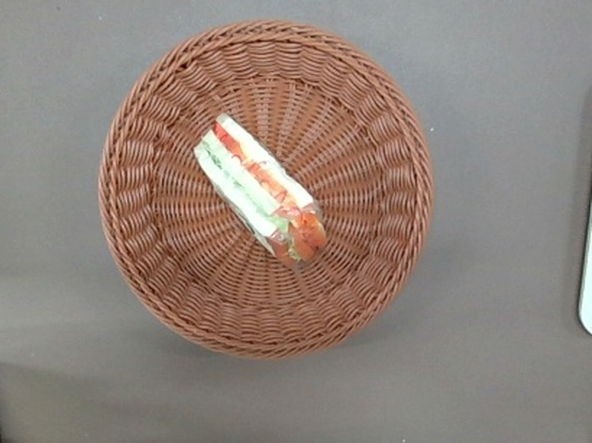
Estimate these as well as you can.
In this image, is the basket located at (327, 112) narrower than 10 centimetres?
No
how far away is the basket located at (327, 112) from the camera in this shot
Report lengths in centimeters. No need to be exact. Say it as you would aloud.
Fifty-two centimetres
